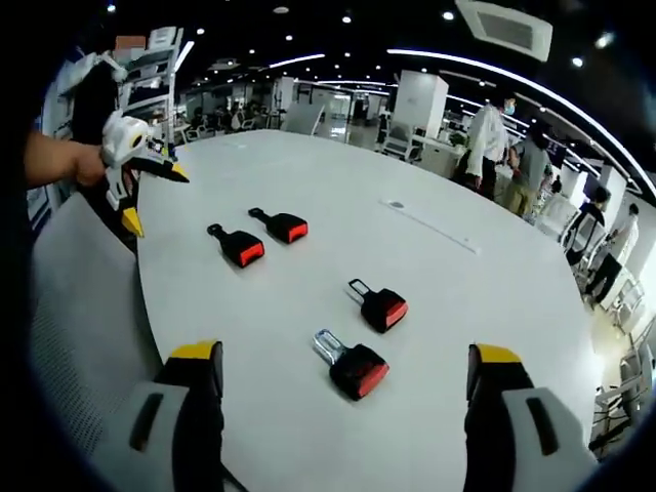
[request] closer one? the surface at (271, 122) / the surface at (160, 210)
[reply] Weighing the surface at (271, 122) against the surface at (160, 210) for camera distance, the nearer is the surface at (160, 210).
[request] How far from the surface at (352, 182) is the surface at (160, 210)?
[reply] The segment joining the surface at (160, 210) and the surface at (352, 182) has a length of 22.6 inches.
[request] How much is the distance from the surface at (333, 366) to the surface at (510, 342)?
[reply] Between the surface at (333, 366) and the surface at (510, 342), the distance is 11.4 inches.
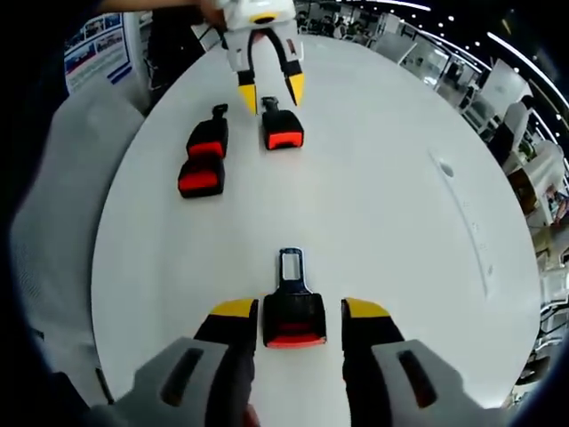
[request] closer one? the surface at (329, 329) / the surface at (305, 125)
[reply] Weighing the surface at (329, 329) against the surface at (305, 125) for camera distance, the nearer is the surface at (329, 329).
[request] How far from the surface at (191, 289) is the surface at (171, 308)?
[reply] The segment joining the surface at (171, 308) and the surface at (191, 289) has a length of 1.2 inches.
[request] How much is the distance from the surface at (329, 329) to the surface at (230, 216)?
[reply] Between the surface at (329, 329) and the surface at (230, 216), the distance is 5.8 inches.
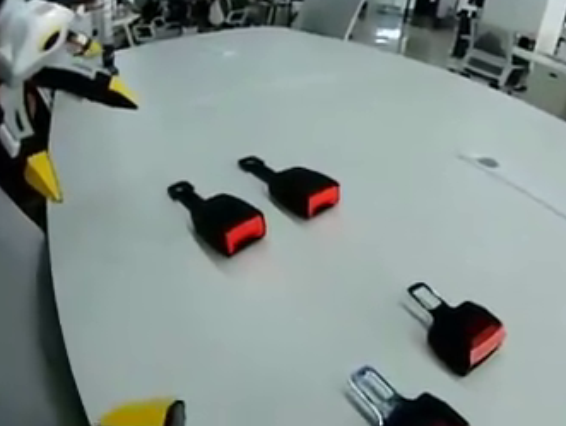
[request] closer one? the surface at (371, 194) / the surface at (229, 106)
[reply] Weighing the surface at (371, 194) against the surface at (229, 106) for camera distance, the nearer is the surface at (371, 194).
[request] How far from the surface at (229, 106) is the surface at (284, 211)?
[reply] The segment joining the surface at (284, 211) and the surface at (229, 106) has a length of 14.5 inches.
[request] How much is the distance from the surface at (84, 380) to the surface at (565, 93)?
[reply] Between the surface at (84, 380) and the surface at (565, 93), the distance is 144.4 inches.
